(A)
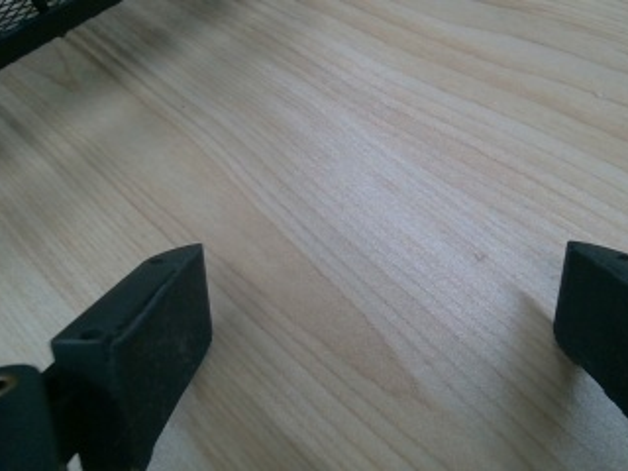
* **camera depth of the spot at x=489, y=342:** 9.3 centimetres
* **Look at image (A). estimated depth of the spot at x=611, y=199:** 10.9 centimetres
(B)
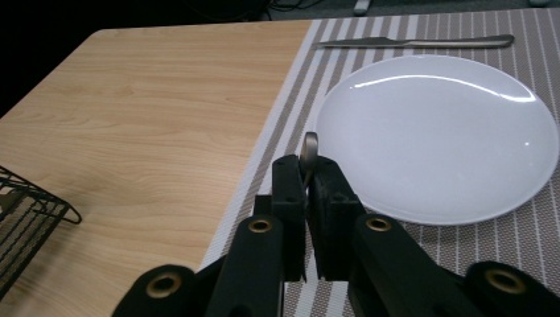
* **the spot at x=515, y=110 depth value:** 26.3 centimetres
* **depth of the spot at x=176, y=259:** 26.5 centimetres
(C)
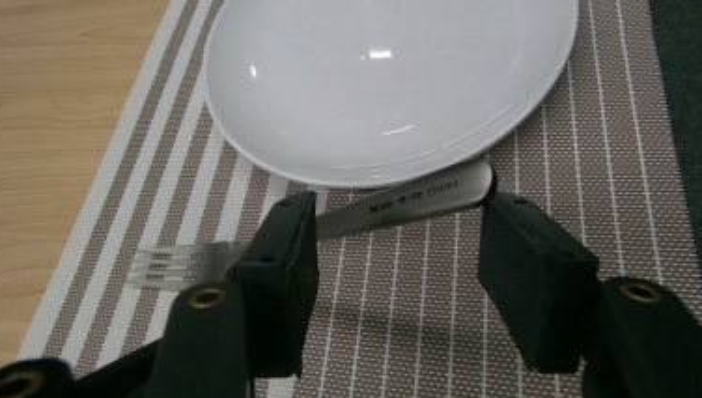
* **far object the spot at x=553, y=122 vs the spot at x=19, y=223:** the spot at x=19, y=223
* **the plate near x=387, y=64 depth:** 22.2 centimetres
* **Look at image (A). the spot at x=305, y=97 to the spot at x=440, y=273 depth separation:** 3.1 centimetres
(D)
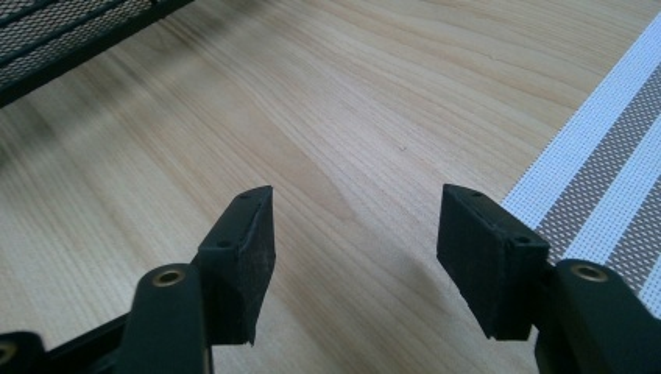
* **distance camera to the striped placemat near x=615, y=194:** 12.4 centimetres
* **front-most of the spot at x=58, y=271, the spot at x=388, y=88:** the spot at x=58, y=271
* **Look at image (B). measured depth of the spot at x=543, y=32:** 32.3 centimetres
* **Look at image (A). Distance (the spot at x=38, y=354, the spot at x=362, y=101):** 10.7 centimetres
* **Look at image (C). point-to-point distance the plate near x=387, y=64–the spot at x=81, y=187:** 19.5 centimetres
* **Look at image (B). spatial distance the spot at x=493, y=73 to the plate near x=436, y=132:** 8.7 centimetres
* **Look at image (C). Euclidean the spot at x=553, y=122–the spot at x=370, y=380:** 14.2 centimetres
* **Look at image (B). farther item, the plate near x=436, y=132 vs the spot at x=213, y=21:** the spot at x=213, y=21
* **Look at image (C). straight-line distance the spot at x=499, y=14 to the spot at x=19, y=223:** 30.2 centimetres
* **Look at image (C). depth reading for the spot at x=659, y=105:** 17.7 centimetres
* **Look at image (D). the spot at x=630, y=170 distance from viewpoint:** 12.9 centimetres
